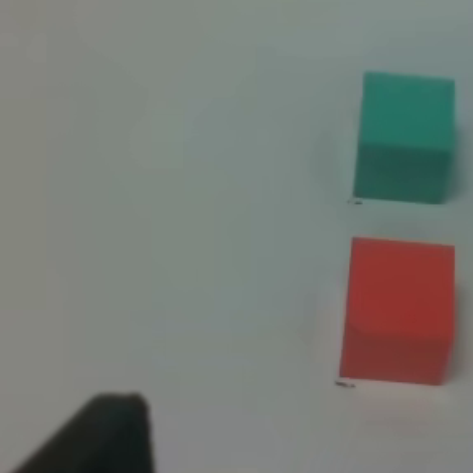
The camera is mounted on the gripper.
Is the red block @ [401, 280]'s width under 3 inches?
yep
